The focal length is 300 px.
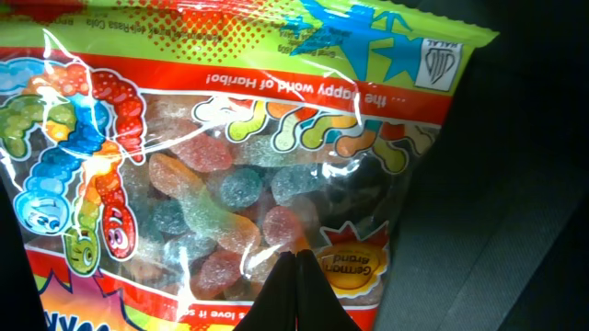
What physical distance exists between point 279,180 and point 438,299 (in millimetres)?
81

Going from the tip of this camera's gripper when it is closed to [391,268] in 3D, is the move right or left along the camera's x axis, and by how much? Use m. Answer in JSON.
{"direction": "right", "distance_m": 0.038}

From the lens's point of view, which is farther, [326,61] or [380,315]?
[380,315]

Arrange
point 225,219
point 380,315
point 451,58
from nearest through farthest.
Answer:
point 451,58, point 225,219, point 380,315

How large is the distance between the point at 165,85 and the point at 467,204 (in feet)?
0.343

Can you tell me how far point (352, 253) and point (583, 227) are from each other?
0.258 ft

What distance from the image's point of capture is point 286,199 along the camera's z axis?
8.8cm

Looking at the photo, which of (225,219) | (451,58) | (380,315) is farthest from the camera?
(380,315)

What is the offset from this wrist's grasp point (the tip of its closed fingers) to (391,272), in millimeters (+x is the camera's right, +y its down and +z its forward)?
(39, 7, 20)

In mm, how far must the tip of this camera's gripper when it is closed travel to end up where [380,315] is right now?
51

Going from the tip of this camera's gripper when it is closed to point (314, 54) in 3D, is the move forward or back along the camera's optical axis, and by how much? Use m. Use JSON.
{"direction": "back", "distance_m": 0.018}

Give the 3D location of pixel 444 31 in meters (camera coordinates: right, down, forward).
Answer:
(0.039, -0.033, 0.074)

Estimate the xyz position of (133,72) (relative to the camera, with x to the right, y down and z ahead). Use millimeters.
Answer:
(-44, -25, 82)

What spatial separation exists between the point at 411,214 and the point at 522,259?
0.041 m

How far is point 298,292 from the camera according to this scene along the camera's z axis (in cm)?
6.7

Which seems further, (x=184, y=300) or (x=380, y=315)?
(x=380, y=315)

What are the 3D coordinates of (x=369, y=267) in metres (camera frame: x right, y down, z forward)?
(0.024, 0.032, 0.094)

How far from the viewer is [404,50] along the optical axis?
7.4 centimetres

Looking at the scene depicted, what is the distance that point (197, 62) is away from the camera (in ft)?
0.268

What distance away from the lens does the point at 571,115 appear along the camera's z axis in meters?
0.090

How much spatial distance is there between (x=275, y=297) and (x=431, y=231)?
0.070 meters

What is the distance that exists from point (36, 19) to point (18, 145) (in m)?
0.036

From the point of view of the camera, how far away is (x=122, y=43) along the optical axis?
0.080m

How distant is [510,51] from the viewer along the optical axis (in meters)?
0.088

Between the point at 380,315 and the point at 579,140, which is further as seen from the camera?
the point at 380,315

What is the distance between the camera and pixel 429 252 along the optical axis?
11.0 cm

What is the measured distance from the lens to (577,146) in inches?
3.63
